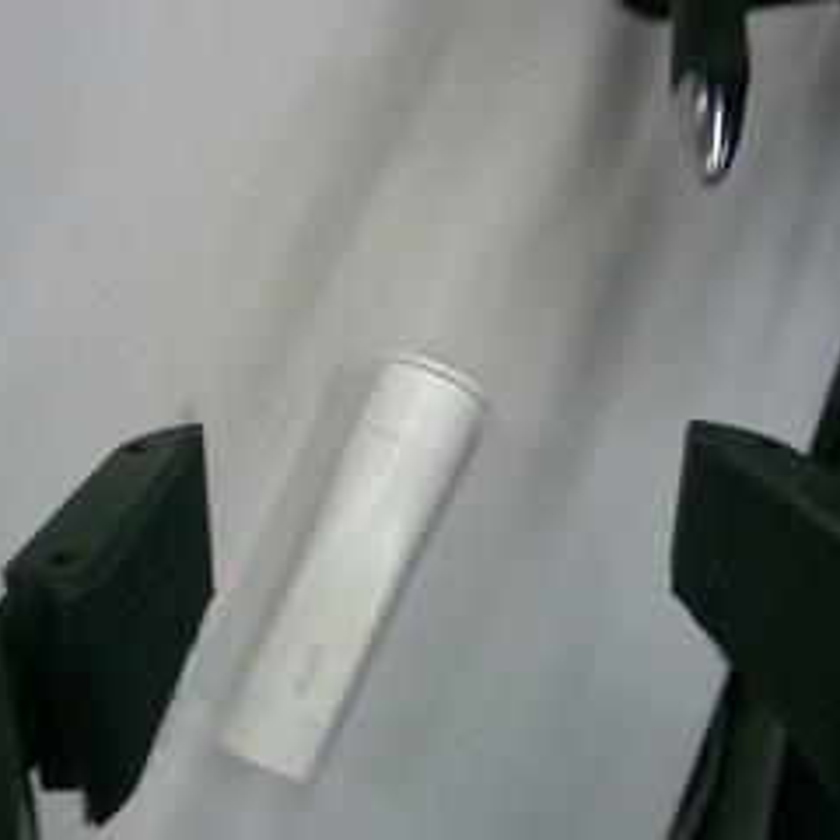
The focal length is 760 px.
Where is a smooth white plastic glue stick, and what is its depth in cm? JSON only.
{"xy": [425, 411], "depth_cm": 15.9}
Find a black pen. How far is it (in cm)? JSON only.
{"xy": [708, 96], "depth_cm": 10.9}
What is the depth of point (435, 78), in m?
0.201
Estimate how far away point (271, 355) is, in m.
0.181
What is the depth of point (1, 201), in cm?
17.6
